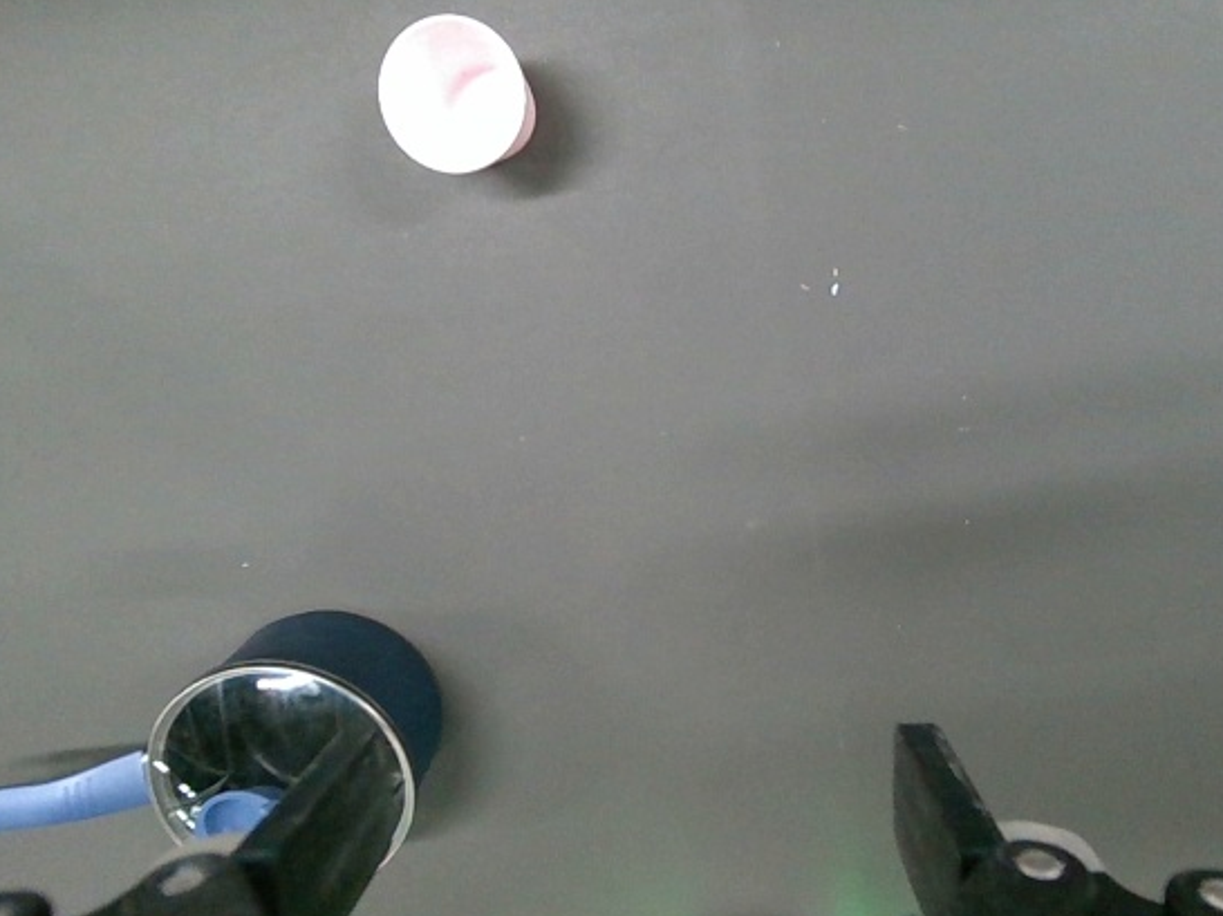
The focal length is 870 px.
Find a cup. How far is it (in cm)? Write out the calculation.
Position in the image: (455, 99)
Opposite edges: (422, 21), (483, 168)
Size in the image = sqrt((483 - 422)^2 + (168 - 21)^2) = 159 px
Physical size: about 7.9 cm
Distance from the camera = focal length * physical size / size in the image = 870 * 7.9 / 159 = 43.2 cm
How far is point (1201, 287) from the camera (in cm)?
54.7
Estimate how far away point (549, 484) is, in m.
0.585
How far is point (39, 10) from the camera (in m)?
0.507
